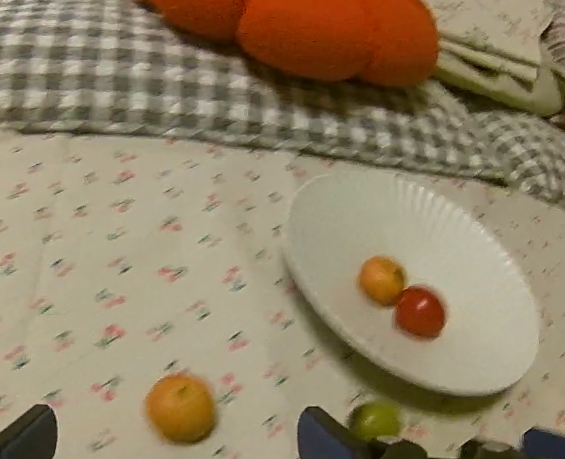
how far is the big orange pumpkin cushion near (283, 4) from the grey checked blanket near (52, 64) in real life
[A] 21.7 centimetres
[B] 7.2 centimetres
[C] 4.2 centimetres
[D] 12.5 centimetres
A
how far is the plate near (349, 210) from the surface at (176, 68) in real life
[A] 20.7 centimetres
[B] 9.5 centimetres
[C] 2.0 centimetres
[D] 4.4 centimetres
A
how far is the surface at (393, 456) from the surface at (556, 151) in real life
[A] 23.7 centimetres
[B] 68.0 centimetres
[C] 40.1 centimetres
B
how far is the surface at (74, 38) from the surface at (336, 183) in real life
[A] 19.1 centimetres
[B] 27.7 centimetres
B
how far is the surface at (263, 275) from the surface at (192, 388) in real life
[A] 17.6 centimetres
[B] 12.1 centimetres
B
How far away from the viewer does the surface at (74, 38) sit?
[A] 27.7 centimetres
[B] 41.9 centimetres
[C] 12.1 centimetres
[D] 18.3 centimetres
B
